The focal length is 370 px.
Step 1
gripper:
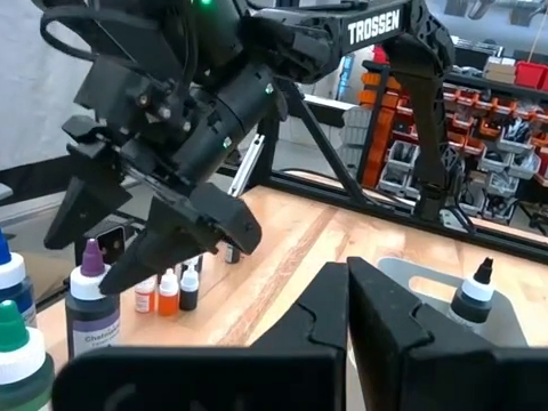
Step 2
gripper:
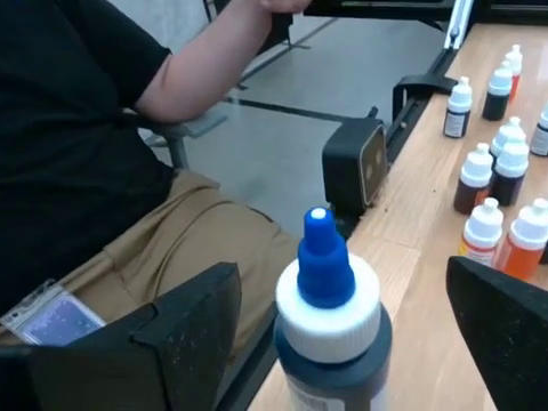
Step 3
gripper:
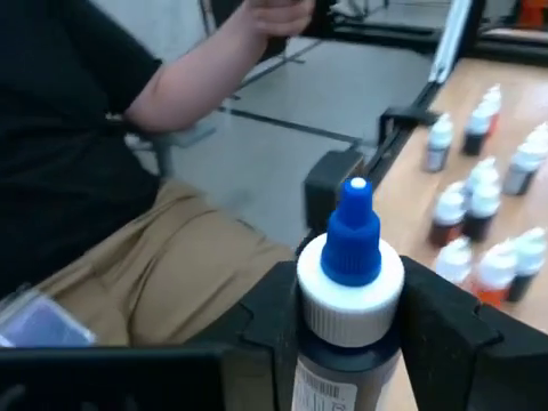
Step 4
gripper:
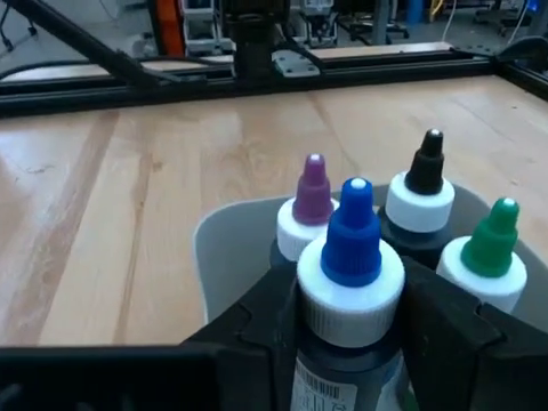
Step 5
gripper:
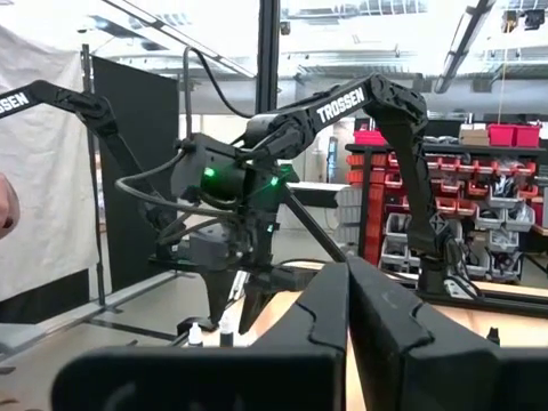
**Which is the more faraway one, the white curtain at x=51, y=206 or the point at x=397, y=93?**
the white curtain at x=51, y=206

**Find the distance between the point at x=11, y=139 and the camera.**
approximately 79.1 inches

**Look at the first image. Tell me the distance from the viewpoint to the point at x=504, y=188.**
approximately 76.6 inches

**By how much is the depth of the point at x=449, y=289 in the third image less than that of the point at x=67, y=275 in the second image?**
14.4 inches

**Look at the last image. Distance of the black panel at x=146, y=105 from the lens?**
approximately 112.4 inches

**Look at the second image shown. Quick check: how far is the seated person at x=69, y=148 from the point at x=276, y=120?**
approximately 65.4 inches

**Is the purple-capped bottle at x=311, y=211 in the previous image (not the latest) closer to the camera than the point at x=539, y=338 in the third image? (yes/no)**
no

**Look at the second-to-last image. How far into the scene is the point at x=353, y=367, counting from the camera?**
approximately 3.4 inches

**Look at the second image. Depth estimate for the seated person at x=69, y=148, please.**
approximately 17.4 inches

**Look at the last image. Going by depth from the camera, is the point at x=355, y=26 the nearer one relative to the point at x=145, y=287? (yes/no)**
no

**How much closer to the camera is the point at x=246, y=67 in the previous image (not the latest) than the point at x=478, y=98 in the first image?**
59.3 inches

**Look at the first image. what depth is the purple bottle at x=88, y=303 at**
approximately 10.5 inches

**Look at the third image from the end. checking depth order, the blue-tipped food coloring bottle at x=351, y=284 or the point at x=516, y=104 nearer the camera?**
the blue-tipped food coloring bottle at x=351, y=284

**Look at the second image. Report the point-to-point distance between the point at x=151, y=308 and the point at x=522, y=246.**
approximately 7.2 inches

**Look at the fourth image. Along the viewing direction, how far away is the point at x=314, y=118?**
approximately 17.2 inches

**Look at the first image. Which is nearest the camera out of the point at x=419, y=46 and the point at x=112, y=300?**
the point at x=112, y=300

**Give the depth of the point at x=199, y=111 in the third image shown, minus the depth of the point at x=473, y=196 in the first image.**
-59.9 inches

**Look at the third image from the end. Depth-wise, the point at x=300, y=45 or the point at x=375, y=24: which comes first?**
the point at x=375, y=24

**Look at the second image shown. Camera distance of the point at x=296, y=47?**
approximately 114.8 inches

